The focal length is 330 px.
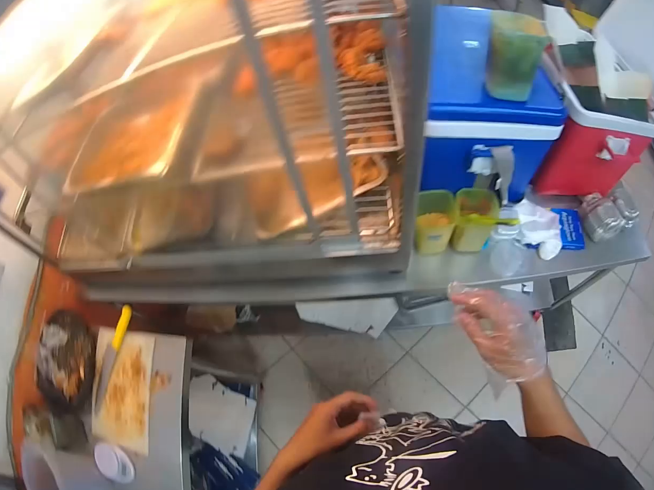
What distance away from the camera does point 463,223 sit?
0.674 m

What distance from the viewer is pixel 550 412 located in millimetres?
308

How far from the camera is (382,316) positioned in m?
1.360

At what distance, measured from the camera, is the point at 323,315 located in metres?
1.383

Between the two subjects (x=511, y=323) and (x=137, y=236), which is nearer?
(x=511, y=323)

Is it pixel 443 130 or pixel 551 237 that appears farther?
pixel 551 237

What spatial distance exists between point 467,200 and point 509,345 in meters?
0.441

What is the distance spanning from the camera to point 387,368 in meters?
1.404

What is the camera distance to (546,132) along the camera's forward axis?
0.498 m

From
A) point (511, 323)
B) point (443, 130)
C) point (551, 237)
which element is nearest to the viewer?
point (511, 323)

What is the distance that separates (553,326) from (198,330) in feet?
5.673

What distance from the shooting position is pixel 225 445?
3.891ft

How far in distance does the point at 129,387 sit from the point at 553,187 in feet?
4.361

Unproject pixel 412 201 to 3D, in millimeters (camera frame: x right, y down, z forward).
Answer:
(141, -71, 524)

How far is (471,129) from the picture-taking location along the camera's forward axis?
50.7cm

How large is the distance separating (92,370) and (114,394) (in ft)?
0.393

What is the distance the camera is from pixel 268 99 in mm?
524

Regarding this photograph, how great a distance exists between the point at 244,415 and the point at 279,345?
1.323 feet

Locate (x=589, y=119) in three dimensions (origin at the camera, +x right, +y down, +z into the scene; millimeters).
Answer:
(552, -268, 489)

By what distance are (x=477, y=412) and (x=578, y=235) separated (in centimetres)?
89.8

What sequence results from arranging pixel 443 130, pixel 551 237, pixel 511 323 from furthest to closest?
pixel 551 237
pixel 443 130
pixel 511 323

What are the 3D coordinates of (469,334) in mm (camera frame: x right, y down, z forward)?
(179, 115, 378)
